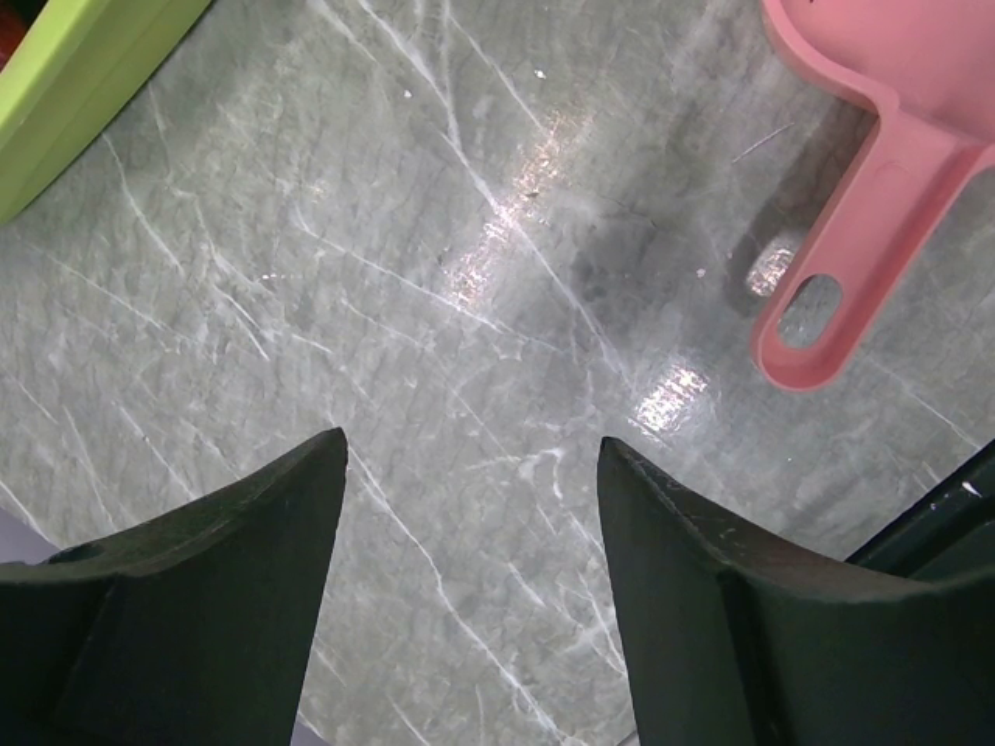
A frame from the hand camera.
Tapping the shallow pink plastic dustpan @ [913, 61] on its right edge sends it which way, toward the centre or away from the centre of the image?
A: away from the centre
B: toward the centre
B: toward the centre

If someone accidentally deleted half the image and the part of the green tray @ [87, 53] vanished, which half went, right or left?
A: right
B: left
B: left

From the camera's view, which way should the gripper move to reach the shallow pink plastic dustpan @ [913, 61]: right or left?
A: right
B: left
A: right

